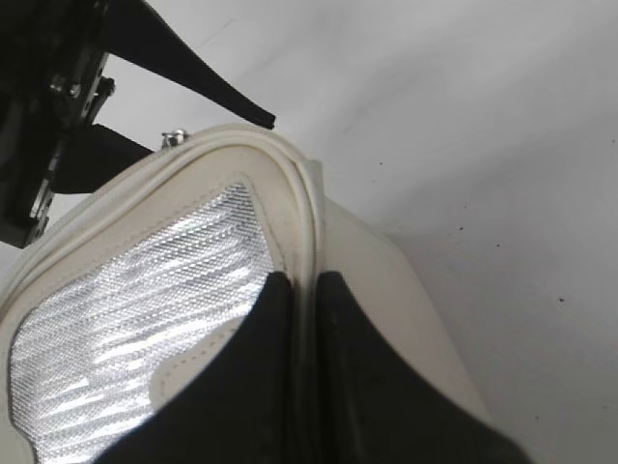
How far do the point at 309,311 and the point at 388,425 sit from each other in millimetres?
46

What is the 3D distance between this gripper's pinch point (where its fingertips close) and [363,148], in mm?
178

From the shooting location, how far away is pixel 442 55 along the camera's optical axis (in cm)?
27.8

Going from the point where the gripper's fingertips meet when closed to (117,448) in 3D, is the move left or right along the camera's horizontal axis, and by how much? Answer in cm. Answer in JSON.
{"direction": "left", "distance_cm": 2.2}

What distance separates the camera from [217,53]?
366 millimetres

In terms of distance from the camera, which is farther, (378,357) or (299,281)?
(299,281)

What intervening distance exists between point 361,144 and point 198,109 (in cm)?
14.1

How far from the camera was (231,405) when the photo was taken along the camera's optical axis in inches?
2.66

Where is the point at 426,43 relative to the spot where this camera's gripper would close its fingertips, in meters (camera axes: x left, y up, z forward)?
(-0.070, 0.127, 0.164)

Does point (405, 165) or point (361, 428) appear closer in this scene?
point (361, 428)

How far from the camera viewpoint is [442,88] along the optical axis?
0.890 ft

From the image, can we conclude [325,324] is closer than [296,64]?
Yes

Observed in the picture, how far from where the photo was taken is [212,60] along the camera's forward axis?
0.37m

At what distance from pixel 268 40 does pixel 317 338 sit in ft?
0.96

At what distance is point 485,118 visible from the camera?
0.25m

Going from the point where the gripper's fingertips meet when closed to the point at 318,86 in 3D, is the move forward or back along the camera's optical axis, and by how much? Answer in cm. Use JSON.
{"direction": "forward", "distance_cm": 19.2}

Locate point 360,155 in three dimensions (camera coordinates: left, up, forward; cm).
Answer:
(-3.0, 3.5, 28.3)

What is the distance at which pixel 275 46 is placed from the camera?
34.1 centimetres

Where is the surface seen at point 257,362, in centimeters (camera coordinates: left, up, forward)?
(0.9, -2.5, 8.0)

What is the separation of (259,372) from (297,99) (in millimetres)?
262

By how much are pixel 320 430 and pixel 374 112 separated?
0.743 ft

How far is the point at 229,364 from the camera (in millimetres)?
79

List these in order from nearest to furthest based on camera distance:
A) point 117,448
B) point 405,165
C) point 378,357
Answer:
point 117,448 < point 378,357 < point 405,165

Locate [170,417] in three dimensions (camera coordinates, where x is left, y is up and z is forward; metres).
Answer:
(0.019, -0.028, 0.065)

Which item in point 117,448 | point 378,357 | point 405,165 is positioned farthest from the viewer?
point 405,165

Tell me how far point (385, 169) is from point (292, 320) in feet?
0.60

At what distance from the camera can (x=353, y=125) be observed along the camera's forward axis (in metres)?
0.29
